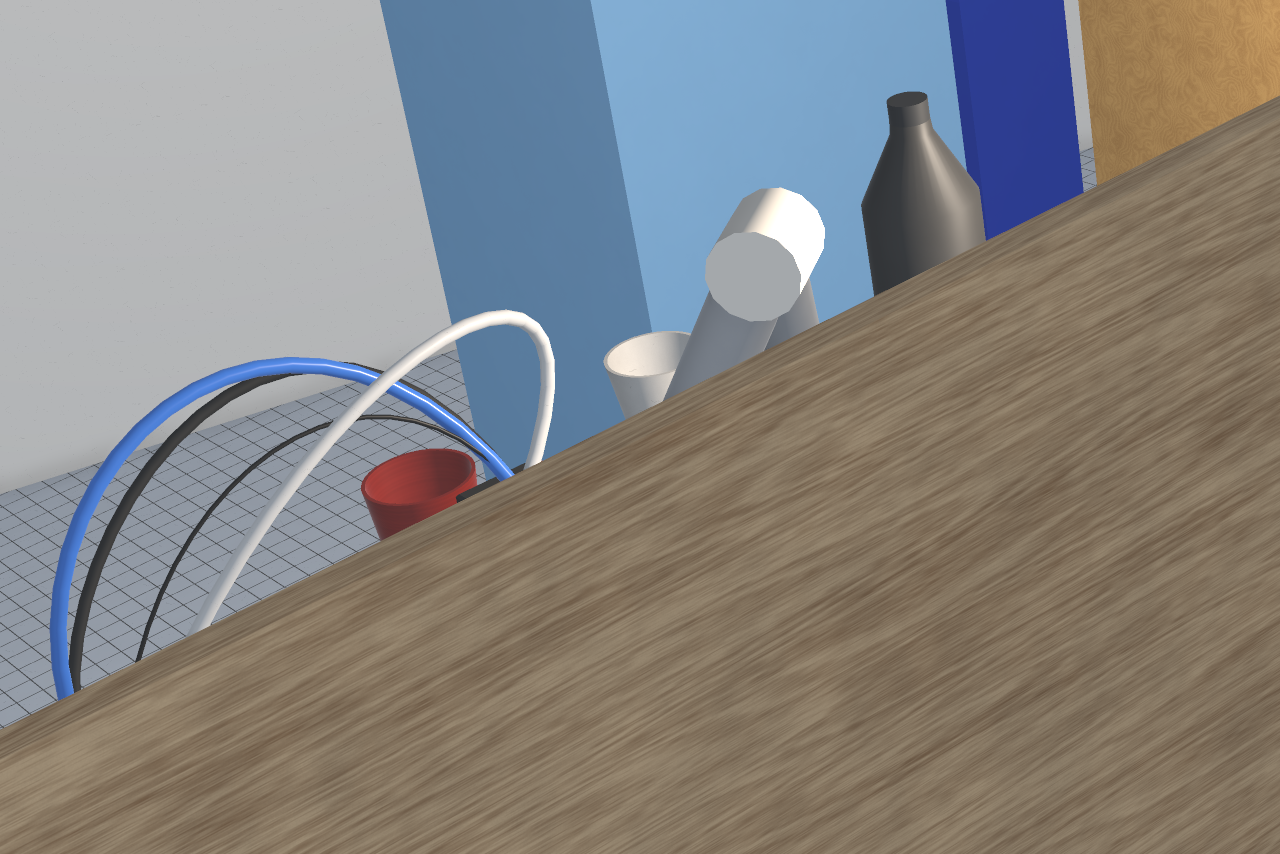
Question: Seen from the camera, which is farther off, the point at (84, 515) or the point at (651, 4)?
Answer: The point at (651, 4).

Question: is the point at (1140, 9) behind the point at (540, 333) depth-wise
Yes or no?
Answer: Yes.

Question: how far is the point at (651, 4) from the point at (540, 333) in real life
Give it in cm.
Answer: Around 132 cm.

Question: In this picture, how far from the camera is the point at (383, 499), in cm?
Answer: Around 207 cm.

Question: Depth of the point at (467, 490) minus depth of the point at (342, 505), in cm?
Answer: Around -222 cm.

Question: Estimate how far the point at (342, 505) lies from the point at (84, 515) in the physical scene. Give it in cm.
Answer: Around 244 cm.

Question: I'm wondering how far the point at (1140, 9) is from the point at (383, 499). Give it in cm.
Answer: Around 86 cm.

